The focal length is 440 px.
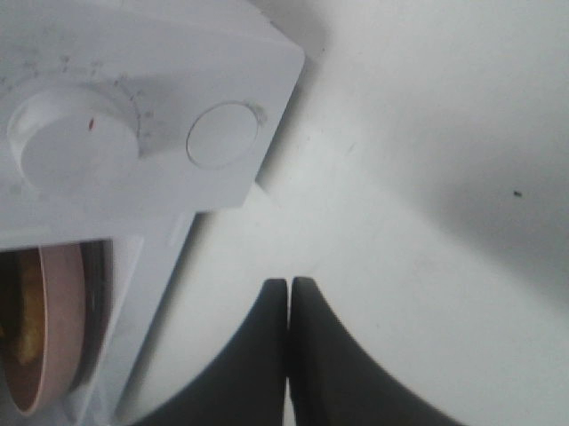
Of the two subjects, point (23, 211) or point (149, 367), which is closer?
point (23, 211)

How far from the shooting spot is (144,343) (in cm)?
35.5

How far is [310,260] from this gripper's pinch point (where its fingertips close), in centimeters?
9.7

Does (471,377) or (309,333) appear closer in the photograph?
(309,333)

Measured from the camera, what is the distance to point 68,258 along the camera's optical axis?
295 mm

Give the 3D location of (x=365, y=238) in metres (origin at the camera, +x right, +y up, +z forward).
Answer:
(0.035, -0.018, 0.191)

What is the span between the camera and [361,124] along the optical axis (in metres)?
0.19

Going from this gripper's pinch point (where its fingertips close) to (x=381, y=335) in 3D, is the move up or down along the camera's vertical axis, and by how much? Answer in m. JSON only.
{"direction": "down", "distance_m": 0.027}

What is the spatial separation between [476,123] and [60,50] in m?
0.14

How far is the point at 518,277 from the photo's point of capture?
0.14 meters

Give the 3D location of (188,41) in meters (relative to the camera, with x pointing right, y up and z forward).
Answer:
(-0.034, 0.054, 0.157)

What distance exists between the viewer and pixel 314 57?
0.21 m

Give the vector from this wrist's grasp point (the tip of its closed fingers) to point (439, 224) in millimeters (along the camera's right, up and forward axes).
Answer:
(57, 21, 45)

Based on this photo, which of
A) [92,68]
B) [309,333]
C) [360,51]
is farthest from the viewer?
[360,51]

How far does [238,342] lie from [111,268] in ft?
0.81

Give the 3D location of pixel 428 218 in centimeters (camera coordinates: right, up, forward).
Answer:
(5.4, -0.9, 16.8)

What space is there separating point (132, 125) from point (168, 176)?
33mm

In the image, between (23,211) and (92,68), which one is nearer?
(92,68)

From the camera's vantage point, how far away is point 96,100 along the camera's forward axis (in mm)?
144

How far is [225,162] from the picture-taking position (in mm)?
204

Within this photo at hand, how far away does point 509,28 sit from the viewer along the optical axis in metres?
0.14

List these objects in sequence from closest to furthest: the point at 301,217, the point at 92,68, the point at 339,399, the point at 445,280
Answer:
the point at 339,399
the point at 92,68
the point at 445,280
the point at 301,217

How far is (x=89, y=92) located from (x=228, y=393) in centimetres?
11.4

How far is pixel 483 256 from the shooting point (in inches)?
6.04

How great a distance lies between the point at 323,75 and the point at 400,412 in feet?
0.55

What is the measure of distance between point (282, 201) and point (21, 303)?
0.25 meters

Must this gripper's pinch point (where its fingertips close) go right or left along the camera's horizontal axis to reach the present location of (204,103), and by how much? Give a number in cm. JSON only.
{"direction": "left", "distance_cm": 3.2}
